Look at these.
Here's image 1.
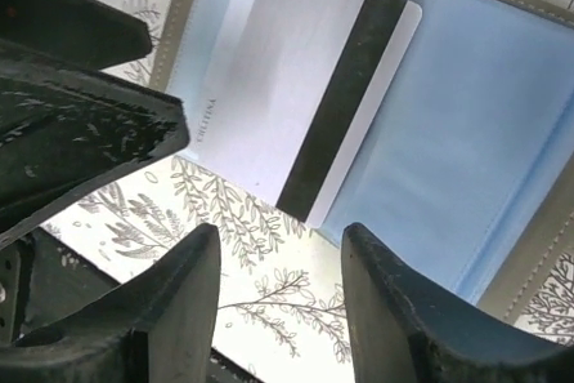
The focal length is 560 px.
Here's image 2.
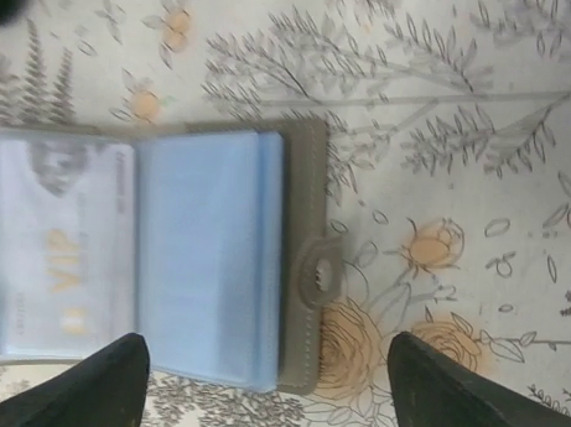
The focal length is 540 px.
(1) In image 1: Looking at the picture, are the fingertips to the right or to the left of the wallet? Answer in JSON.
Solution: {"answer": "left"}
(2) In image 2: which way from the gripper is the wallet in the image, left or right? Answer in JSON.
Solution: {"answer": "left"}
